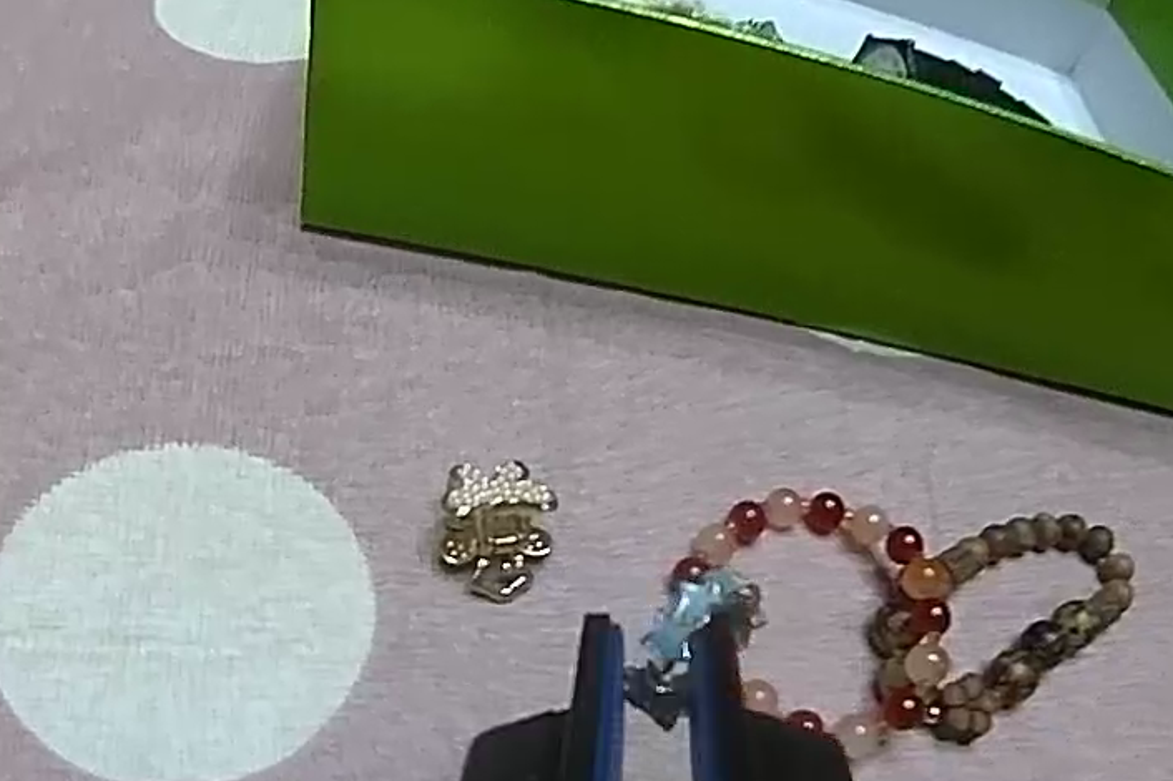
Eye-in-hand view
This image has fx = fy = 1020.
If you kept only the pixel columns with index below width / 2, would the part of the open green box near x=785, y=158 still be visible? no
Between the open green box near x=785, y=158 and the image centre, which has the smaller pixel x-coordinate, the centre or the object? the centre
